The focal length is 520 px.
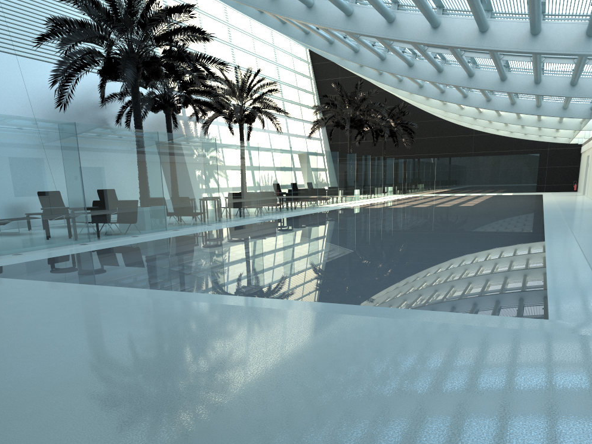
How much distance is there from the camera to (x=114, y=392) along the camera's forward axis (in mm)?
3139

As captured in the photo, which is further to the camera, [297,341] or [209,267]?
[209,267]

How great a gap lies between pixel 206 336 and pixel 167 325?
58 cm

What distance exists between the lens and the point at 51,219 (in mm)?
11368

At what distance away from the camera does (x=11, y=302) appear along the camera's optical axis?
5913 millimetres

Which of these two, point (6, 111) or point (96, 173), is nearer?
point (96, 173)

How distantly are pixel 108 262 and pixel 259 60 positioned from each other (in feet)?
96.9

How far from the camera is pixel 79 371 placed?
355 centimetres

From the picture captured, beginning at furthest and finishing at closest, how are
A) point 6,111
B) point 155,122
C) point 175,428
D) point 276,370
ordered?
point 155,122, point 6,111, point 276,370, point 175,428

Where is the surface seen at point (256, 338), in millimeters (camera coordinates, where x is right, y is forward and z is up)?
(-326, 4239, -962)

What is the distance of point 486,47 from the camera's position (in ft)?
36.7

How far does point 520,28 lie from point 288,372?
9.84m

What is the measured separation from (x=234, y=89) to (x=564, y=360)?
967 inches

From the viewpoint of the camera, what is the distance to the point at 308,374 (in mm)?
3383

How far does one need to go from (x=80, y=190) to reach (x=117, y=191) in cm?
119

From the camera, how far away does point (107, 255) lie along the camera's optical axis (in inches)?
400

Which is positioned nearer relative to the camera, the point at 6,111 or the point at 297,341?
the point at 297,341

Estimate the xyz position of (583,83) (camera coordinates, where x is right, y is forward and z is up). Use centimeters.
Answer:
(819, 1583, 384)

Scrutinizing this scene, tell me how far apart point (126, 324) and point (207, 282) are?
230 centimetres

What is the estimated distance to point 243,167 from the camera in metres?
18.8

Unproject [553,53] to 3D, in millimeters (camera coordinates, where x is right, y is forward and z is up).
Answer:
(4905, 10714, 3143)

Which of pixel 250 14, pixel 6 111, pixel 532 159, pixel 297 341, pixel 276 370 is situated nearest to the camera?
pixel 276 370

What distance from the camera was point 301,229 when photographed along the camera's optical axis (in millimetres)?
14725
